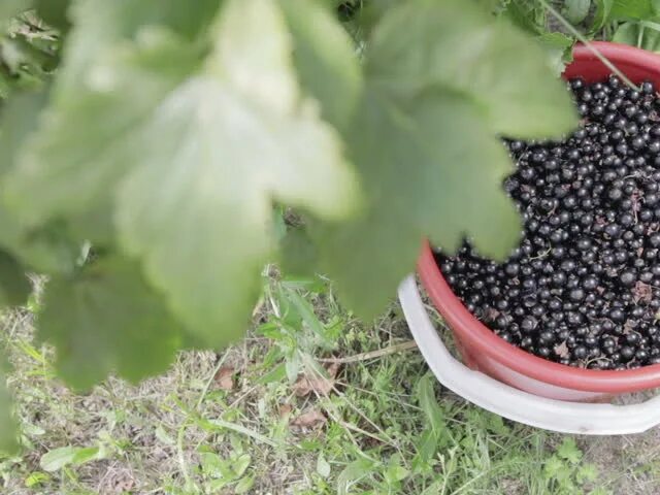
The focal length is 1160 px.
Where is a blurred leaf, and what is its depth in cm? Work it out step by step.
Location: (417, 194)
Endpoints: (344, 301), (476, 107)
Span in pixels = √((476 − 344)² + (301 − 107)²) = 235 px
Real span ≈ 10.0 cm
Depth = focal length × real span ÷ span in pixels = 1160 × 10.0 ÷ 235 = 49.4 cm
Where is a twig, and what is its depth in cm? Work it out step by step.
Location: (371, 354)
Endpoints: (318, 360), (417, 344)
Span in pixels = √((417 − 318)² + (360 − 344)²) = 100 px
Real span ≈ 7.7 cm
Depth = focal length × real span ÷ span in pixels = 1160 × 7.7 ÷ 100 = 89.3 cm
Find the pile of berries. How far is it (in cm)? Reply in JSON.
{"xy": [609, 237], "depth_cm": 79.8}
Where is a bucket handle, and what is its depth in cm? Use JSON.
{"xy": [565, 409], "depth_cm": 79.6}
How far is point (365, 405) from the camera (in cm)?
88.4
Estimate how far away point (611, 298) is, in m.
0.80
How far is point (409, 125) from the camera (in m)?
0.49
